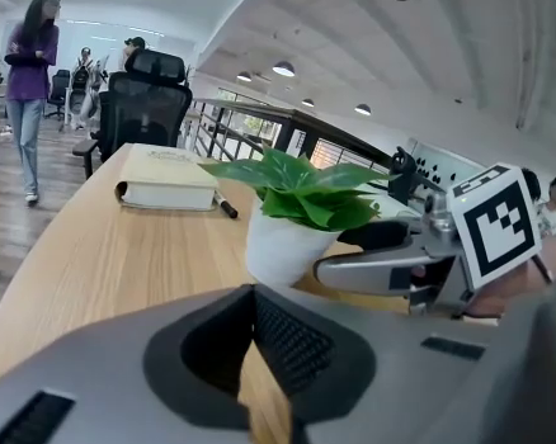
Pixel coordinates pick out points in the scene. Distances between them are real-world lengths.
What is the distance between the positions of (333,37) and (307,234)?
214.61 inches

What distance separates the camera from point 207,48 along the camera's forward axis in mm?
2900

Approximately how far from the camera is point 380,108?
205.98 inches

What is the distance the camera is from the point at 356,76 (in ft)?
15.520

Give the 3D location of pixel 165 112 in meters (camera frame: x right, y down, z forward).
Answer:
(-0.677, -0.662, 0.916)

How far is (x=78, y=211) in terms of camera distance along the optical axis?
0.176m

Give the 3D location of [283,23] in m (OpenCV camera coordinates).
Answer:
(0.330, -4.611, 3.107)

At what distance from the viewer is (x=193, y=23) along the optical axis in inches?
106.30

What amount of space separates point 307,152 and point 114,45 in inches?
202.89

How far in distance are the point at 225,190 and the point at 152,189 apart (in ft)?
0.601

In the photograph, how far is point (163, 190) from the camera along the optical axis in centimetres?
25.5

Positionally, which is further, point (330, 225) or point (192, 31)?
point (192, 31)

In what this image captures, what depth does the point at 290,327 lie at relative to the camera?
7.8 cm

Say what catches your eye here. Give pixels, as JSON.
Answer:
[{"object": "plant", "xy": [300, 201]}]

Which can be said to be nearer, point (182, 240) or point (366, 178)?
point (366, 178)

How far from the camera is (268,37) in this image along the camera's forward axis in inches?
148.84

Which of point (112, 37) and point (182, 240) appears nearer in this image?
point (182, 240)

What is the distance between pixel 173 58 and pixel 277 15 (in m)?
4.285
